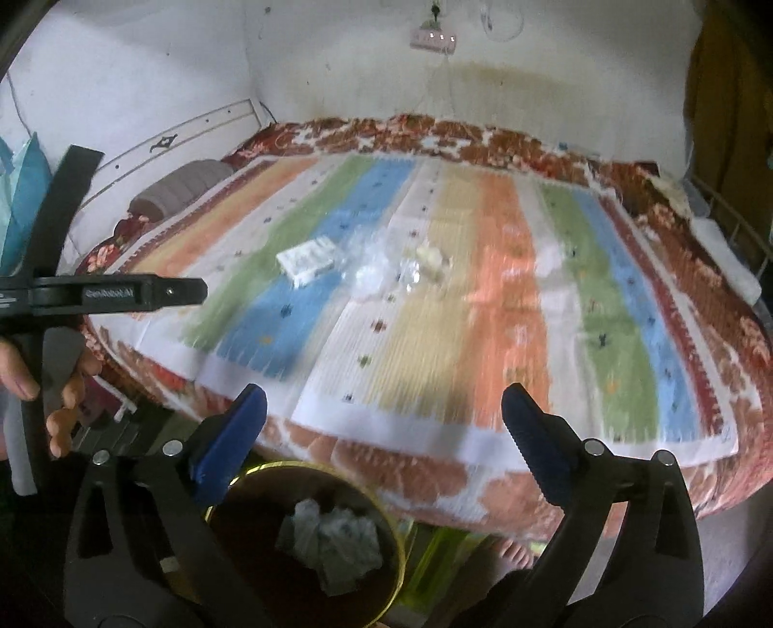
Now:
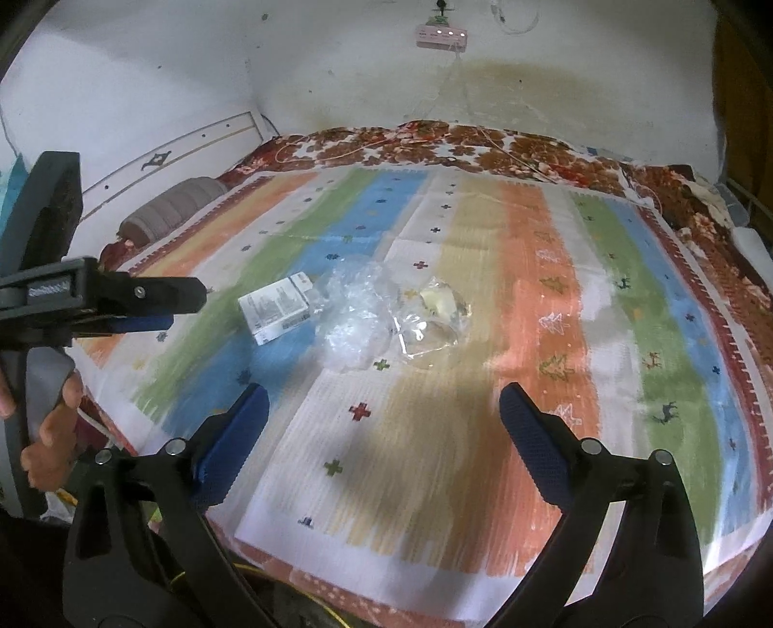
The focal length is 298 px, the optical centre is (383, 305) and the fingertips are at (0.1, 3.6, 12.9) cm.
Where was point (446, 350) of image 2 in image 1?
[435, 288]
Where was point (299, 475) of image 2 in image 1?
[339, 370]
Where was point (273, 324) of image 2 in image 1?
[307, 272]
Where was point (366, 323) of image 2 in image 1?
[382, 267]
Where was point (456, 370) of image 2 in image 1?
[443, 301]
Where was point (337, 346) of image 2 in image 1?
[360, 284]
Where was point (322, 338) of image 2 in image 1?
[347, 281]
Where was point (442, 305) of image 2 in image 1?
[432, 260]
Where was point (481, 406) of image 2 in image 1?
[461, 322]
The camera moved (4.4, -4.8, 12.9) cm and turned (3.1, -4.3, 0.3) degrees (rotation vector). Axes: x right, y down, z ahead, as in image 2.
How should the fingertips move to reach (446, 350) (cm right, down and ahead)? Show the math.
Match in image 1: (435, 288)
Lens distortion: small
With the camera's turn undone = (435, 288) rotated by (-3.1, 4.3, -0.3) degrees = (458, 304)
Shift in y = 304 − 350 = -46 px
Pixels from centre = 304 − 305 = -1 px
Depth = (focal length × move down − pixels from centre × move ahead) ÷ shift = (298 × (-4.8) − (-1) × 12.9) ÷ (-46) = (-1430.4 − (-12.9)) ÷ (-46) = -1417.5 ÷ (-46) = 30.8 cm
Right of the camera ≈ 6.7 cm
Down from the camera ≈ 4.7 cm
From the fingertips = (right, down, depth) − fingertips = (6.7, 4.7, 30.8) − (0.1, 3.6, 12.9) = (6.6, 1.1, 17.9) cm
Between the fingers? no
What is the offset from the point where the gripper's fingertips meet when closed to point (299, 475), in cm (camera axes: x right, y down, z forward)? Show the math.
Match in image 1: (339, 370)
Lens distortion: too large to triangulate
Estimated depth ≈ 21.0 cm
Right of the camera ≈ -7.0 cm
Down from the camera ≈ 14.1 cm
From the fingertips = (right, down, depth) − fingertips = (-7.0, 14.1, 21.0) − (0.1, 3.6, 12.9) = (-7.1, 10.5, 8.1) cm
Between the fingers? no
